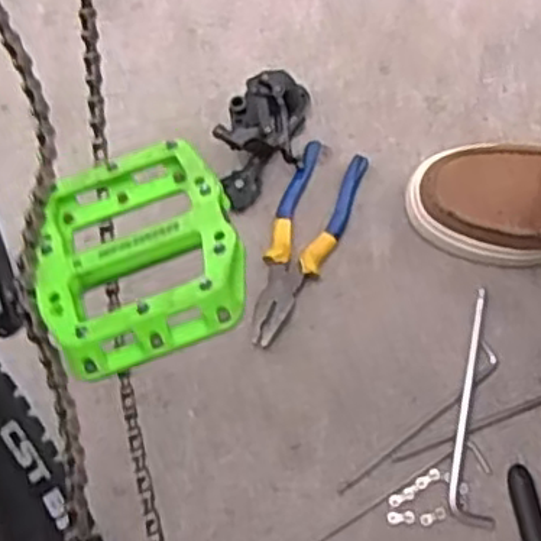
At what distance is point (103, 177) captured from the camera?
441 millimetres

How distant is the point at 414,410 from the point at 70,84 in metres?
0.462

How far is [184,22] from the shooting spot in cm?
83.8

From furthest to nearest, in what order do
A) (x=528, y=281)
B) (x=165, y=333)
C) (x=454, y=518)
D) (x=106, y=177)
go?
(x=528, y=281), (x=454, y=518), (x=106, y=177), (x=165, y=333)

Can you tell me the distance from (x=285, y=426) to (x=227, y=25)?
40.3 centimetres

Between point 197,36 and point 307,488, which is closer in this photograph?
point 307,488

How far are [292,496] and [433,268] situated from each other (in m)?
0.227

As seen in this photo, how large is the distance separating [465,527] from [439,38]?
1.508ft

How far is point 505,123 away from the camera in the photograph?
764 millimetres

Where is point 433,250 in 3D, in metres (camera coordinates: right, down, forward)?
(0.145, -0.017, 0.729)

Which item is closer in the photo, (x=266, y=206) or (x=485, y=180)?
(x=485, y=180)

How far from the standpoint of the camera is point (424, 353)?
0.697 meters

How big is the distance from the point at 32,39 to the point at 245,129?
0.898 ft

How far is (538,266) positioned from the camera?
718mm

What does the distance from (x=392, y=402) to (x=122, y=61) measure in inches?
16.92

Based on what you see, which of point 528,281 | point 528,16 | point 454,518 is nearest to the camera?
point 454,518

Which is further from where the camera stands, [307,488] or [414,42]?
[414,42]

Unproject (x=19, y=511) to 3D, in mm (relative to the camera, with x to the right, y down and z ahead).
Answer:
(-162, 156, 559)

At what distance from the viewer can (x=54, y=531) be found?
1.840ft

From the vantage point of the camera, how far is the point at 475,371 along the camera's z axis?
68.8 centimetres

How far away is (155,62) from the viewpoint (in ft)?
2.714

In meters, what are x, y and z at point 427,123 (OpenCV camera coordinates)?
(0.149, -0.139, 0.773)

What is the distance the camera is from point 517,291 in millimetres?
714
